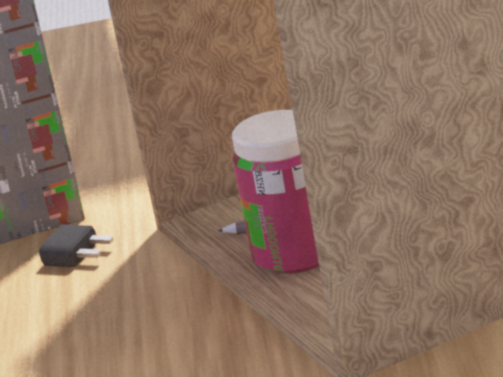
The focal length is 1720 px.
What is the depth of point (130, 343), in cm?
120.9
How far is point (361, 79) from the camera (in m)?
1.044
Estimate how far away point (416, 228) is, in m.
1.099
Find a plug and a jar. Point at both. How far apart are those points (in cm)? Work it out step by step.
Plug: pixel (71, 245), depth ≈ 132.4 cm
Jar: pixel (274, 193), depth ≈ 121.3 cm
Gap across the image ≈ 16.0 cm
Depth gap = 132.4 - 121.3 = 11.1 cm
Total distance = √(gap across the image² + depth gap²) = √(16.0² + 11.1²) = 19.5 cm
